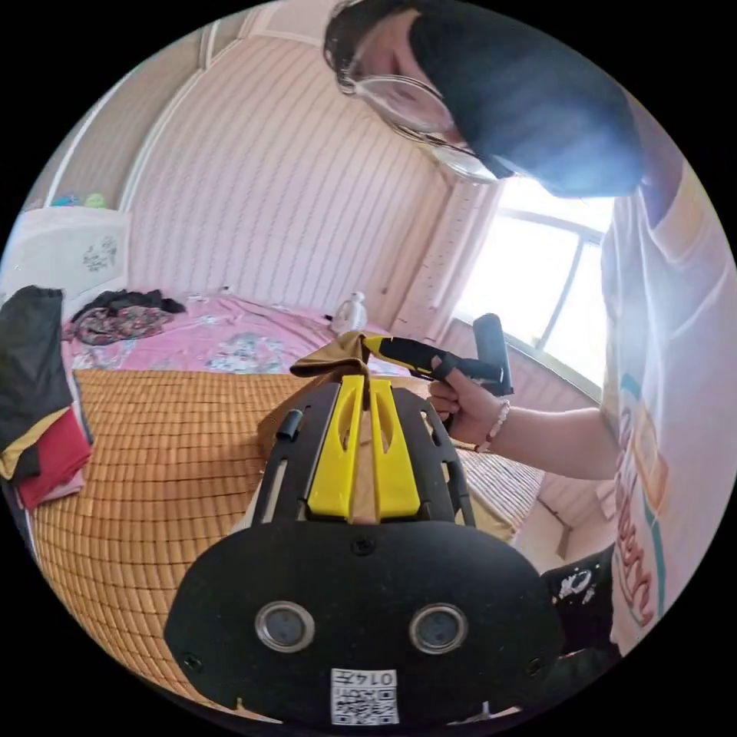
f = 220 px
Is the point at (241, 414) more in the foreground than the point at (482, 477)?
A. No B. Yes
B
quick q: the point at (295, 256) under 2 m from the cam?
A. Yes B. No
A
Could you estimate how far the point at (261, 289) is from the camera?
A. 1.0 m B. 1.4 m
B
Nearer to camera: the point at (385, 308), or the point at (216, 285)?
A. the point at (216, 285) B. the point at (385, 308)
A
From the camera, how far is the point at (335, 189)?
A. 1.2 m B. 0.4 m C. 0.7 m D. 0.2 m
A
